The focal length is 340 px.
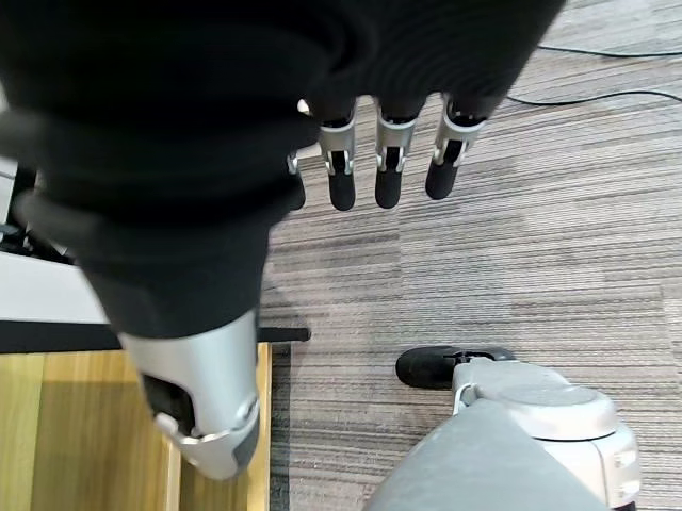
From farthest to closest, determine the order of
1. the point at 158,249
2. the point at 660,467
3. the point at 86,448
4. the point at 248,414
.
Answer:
the point at 660,467 > the point at 86,448 > the point at 248,414 > the point at 158,249

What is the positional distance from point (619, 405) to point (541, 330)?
0.438 ft

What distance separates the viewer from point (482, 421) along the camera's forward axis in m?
0.177

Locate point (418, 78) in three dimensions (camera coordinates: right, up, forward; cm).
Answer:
(1.9, 3.9, 6.7)

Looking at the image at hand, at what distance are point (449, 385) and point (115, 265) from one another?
0.553 m

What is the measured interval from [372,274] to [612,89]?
0.490 meters

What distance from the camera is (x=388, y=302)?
594 millimetres

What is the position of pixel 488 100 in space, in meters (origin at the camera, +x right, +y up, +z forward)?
(0.045, 0.048, 0.093)

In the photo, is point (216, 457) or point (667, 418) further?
point (667, 418)

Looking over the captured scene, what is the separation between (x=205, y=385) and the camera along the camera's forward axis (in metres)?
0.064

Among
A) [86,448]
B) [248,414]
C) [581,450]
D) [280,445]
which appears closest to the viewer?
[248,414]

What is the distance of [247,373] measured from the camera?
7.2 cm

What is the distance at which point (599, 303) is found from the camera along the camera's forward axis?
49.2 cm

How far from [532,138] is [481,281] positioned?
10.20 inches

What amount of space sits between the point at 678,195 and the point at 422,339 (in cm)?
42.8

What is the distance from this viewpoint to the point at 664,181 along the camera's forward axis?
49.3cm

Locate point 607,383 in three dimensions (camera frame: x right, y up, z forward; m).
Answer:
(0.398, -0.158, 0.470)

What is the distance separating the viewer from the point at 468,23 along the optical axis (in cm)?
5.5

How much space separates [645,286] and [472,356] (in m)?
0.259

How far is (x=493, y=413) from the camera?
19.2cm

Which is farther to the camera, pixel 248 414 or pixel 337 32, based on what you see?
pixel 248 414

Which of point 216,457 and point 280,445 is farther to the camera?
point 280,445

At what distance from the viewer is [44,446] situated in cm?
40.0
